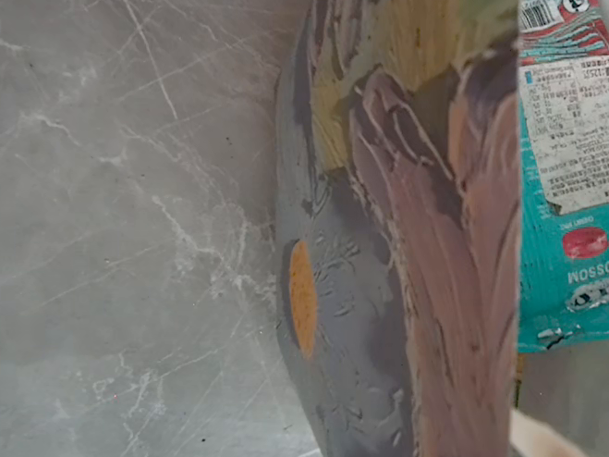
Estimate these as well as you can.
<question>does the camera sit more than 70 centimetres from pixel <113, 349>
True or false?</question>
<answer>False</answer>
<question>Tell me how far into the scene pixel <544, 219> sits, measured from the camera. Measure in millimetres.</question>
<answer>238</answer>
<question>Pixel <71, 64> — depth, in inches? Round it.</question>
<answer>13</answer>
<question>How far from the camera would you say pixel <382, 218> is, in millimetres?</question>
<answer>127</answer>
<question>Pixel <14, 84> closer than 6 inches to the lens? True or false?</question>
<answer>False</answer>
